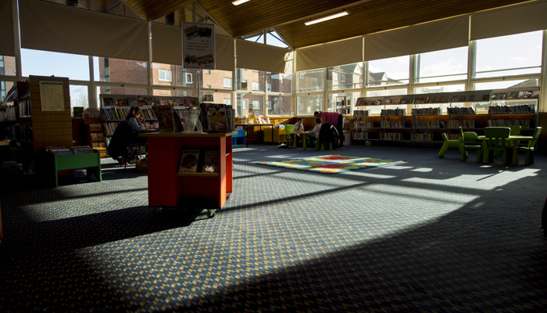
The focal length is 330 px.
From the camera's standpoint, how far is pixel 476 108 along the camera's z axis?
35.4ft

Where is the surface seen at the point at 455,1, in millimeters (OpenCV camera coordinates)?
(5823, -4950, 10562)

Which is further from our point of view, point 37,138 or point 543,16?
point 543,16

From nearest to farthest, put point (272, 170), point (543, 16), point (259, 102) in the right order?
1. point (272, 170)
2. point (543, 16)
3. point (259, 102)

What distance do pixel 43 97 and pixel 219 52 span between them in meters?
8.66

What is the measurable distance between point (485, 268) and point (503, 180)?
3931 millimetres

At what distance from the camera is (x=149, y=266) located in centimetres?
225

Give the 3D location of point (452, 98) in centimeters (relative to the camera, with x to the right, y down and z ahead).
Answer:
(593, -193, 1100)

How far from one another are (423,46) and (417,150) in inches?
158

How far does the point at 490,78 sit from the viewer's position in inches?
421

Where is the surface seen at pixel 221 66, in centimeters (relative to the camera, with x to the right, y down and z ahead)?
(-210, -361, 1336)

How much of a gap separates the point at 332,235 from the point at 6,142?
3578 mm

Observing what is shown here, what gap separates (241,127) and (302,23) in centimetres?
527

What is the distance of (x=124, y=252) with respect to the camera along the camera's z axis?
8.17 feet

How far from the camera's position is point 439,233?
2.87m

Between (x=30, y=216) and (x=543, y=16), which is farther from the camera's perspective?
(x=543, y=16)

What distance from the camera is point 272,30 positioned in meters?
14.8

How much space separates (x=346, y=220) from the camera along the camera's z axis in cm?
329

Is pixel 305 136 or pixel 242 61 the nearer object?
pixel 305 136

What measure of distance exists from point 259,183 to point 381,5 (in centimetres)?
938

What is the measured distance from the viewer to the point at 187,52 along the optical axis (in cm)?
515

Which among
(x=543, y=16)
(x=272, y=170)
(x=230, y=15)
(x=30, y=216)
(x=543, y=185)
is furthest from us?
(x=230, y=15)

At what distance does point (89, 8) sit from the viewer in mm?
10172
